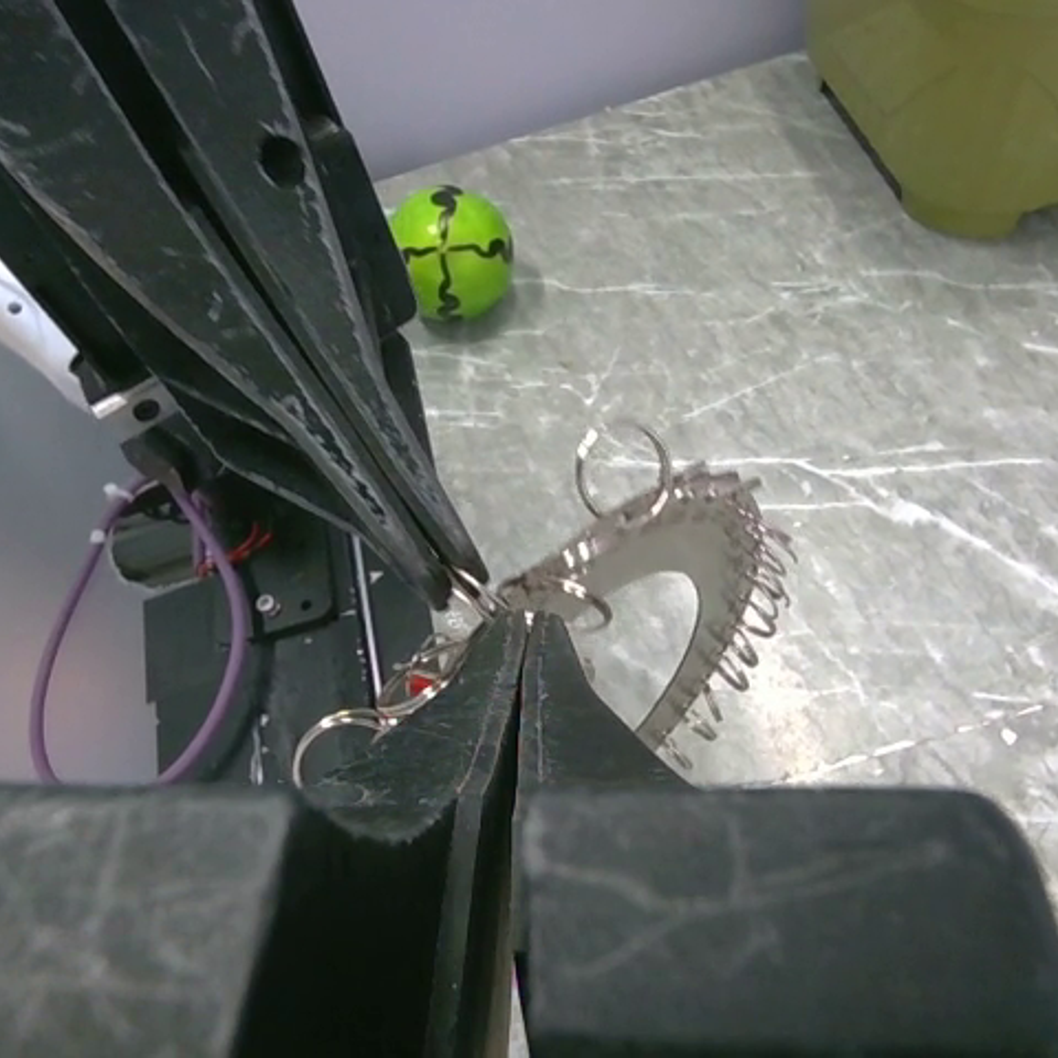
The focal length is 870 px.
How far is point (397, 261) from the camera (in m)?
0.20
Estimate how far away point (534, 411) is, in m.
0.53
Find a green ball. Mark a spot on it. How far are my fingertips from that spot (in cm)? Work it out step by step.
Where the fingertips would meet: pixel (527, 632), depth ≈ 14.9 cm
Green ball: pixel (450, 232), depth ≈ 51.1 cm
Ahead = object depth - fingertip depth = 51.1 - 14.9 = 36.2 cm
Right of the fingertips ≈ -5.8 cm
Down from the fingertips ≈ -19.1 cm
Total distance = sqrt(ahead^2 + right^2 + down^2) = sqrt(36.2^2 + (-5.8)^2 + (-19.1)^2) = 41.3 cm
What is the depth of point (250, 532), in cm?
50.5
